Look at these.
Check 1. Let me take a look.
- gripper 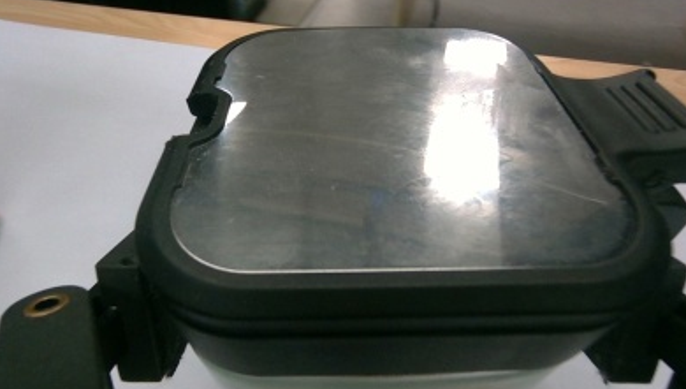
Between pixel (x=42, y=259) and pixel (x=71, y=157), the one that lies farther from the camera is pixel (x=71, y=157).
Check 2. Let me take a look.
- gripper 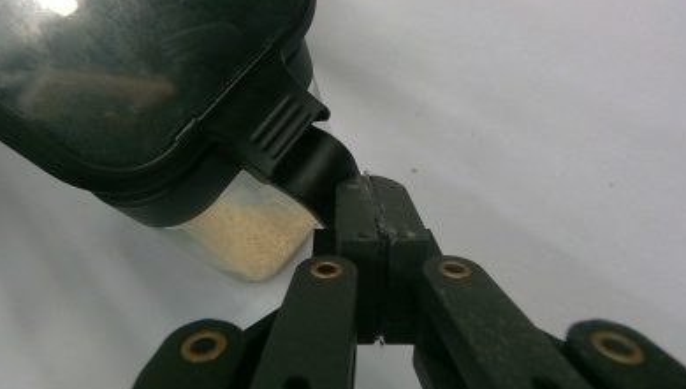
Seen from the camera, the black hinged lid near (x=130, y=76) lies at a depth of 0.097 m.
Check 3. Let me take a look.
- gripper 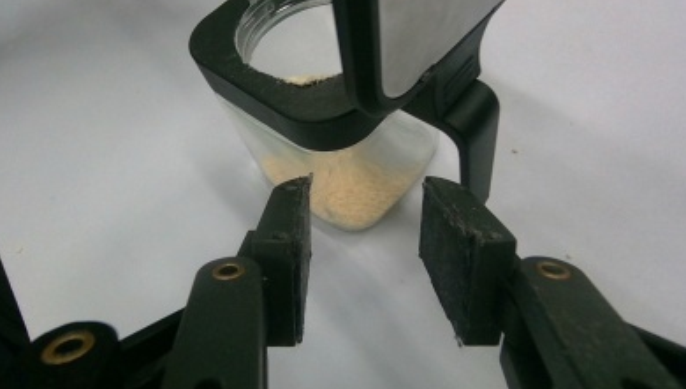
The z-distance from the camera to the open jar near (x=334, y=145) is 0.109 m.
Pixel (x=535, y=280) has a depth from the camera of 0.066 m.
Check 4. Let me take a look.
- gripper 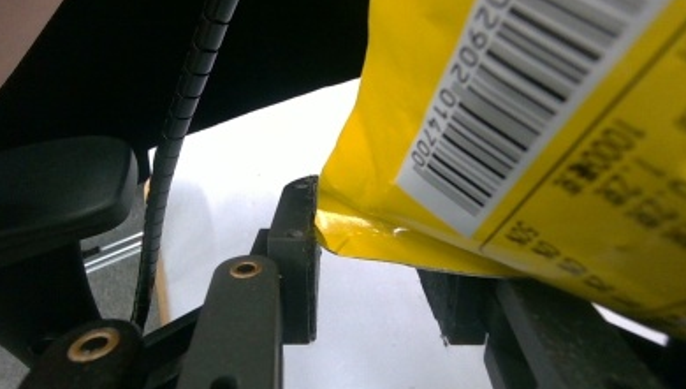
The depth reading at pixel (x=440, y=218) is 0.078 m.
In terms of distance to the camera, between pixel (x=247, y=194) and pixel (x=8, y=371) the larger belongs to pixel (x=8, y=371).
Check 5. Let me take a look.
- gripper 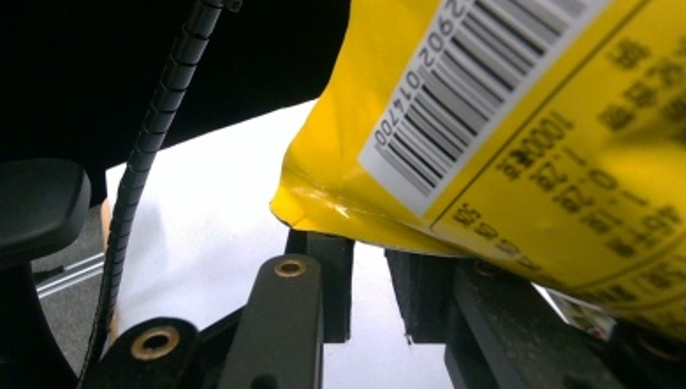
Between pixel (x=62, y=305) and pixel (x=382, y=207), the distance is 1.315 m.
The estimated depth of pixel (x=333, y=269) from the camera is 0.080 m.
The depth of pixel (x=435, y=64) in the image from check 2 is 0.199 m.
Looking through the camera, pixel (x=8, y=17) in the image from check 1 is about 0.376 m away.
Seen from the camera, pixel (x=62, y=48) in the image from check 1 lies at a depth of 0.310 m.
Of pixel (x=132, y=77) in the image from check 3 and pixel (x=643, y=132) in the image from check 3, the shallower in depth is pixel (x=643, y=132) in the image from check 3.
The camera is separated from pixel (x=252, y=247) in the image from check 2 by 0.164 m.
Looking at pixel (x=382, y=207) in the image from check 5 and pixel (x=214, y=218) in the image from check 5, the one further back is pixel (x=214, y=218) in the image from check 5.
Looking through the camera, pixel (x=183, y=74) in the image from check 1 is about 0.282 m away.
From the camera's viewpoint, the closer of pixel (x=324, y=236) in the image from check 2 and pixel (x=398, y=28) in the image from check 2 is pixel (x=324, y=236) in the image from check 2.
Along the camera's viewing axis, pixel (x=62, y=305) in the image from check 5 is 1.064 m out.
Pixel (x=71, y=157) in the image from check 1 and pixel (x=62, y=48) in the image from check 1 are 0.145 m apart.
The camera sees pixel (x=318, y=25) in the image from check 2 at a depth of 0.231 m.
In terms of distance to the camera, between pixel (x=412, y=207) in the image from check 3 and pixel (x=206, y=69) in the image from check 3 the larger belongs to pixel (x=412, y=207) in the image from check 3.
